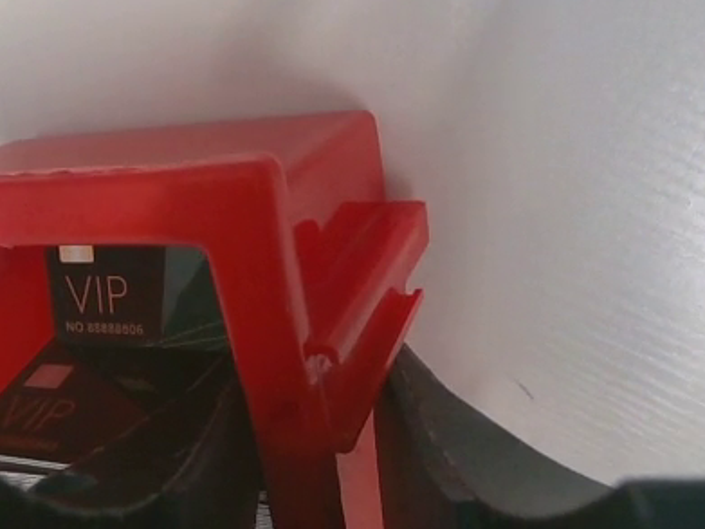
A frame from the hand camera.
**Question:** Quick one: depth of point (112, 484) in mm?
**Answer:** ~72 millimetres.

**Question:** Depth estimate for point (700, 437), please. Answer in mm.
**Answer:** ~193 millimetres.

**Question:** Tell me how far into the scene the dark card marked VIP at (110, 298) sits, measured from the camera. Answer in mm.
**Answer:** ~175 millimetres.

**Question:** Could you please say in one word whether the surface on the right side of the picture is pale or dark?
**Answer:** Pale

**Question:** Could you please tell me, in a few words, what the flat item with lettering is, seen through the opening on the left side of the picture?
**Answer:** A dark VIP card

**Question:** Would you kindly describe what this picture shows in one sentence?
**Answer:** A red plastic holder with dark VIP cards visible through its opening sits against a pale surface, with dark gripper fingers at the bottom of the view.

